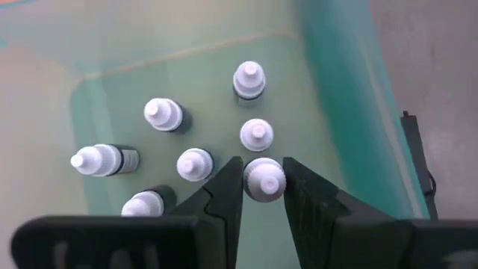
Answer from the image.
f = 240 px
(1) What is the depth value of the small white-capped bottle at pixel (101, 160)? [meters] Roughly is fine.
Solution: 0.12m
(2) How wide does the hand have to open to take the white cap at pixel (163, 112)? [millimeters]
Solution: 19mm
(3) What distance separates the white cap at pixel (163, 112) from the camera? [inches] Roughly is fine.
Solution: 5in
